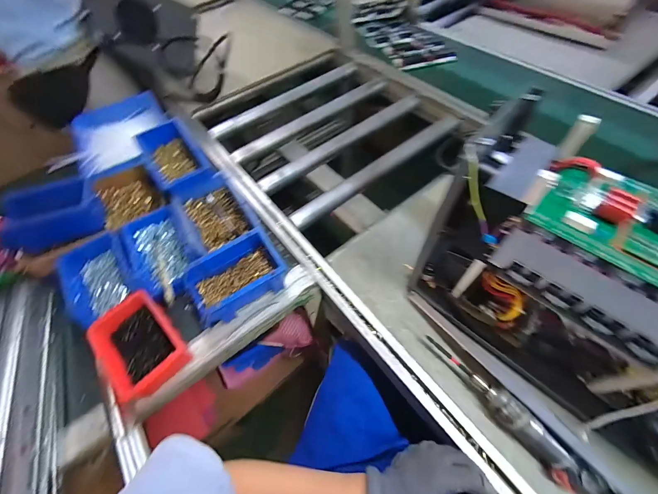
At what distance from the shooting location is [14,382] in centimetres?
43.5

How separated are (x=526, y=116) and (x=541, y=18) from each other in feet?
3.659

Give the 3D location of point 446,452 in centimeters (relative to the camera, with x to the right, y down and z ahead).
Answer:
(14.4, 25.2, 34.5)

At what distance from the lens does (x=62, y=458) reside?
390 millimetres

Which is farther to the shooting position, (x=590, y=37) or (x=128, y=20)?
(x=590, y=37)

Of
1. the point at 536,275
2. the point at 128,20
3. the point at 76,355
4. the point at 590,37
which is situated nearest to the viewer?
the point at 536,275

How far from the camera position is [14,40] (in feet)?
2.469

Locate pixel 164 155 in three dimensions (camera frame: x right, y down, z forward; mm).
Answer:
(-360, -201, 615)

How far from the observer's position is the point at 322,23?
124.6 centimetres

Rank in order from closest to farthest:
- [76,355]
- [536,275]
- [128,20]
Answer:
[536,275], [76,355], [128,20]

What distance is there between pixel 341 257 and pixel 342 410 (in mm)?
281

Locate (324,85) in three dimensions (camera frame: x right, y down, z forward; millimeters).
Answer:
(-17, -586, 1020)

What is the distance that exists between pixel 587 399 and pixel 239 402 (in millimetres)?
739

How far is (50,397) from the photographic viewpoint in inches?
17.12

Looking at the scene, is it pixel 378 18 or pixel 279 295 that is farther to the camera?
pixel 378 18

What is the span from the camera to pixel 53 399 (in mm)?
434

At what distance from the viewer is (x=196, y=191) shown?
0.578 m

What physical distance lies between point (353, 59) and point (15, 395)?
121.7cm

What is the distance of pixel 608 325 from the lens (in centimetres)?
32.7

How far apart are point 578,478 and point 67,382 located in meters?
0.739

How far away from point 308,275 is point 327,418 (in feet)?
0.830

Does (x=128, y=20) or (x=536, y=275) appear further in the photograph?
(x=128, y=20)

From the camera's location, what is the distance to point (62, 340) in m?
0.489
